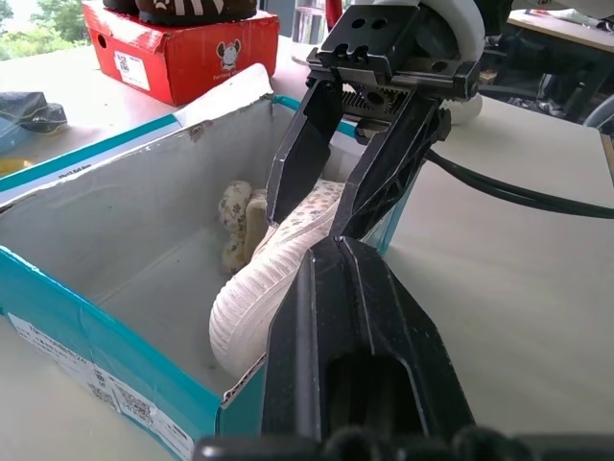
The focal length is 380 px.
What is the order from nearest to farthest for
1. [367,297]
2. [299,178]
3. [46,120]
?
[367,297], [299,178], [46,120]

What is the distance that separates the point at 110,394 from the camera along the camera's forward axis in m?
0.168

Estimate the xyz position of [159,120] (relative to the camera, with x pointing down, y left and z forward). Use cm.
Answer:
(-7.7, 10.1, 25.9)

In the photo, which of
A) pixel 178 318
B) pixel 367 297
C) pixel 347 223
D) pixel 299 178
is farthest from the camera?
pixel 178 318

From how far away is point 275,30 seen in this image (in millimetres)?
534

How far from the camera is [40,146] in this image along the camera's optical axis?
35.6cm

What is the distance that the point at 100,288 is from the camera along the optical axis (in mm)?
217

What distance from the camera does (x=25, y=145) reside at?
1.151 ft

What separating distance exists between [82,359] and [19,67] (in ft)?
1.598

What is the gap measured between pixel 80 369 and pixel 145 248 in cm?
8.4

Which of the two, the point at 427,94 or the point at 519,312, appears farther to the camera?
the point at 519,312

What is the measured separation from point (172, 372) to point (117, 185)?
0.405 ft

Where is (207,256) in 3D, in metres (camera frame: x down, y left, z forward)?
(0.016, 0.068, 0.260)

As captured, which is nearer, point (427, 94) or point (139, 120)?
point (427, 94)

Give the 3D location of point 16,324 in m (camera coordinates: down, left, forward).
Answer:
(0.044, 0.141, 0.183)

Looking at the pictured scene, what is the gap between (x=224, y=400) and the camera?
0.114m

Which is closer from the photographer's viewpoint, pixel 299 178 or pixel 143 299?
pixel 299 178

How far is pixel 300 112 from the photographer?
16.4cm

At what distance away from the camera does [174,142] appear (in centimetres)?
22.1

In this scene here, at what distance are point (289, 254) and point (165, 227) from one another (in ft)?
0.428

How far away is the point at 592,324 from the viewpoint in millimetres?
270

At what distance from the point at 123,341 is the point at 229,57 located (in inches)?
17.81

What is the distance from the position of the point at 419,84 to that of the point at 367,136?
0.044 meters
